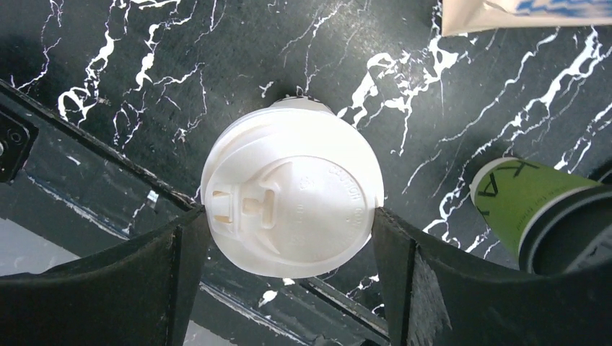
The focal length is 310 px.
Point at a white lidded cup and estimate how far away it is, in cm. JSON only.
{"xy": [291, 180], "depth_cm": 13.4}
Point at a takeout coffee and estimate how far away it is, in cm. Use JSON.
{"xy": [516, 198], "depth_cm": 22.8}
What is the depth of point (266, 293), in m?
0.35
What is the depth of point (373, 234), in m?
0.14
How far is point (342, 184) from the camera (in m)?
0.14
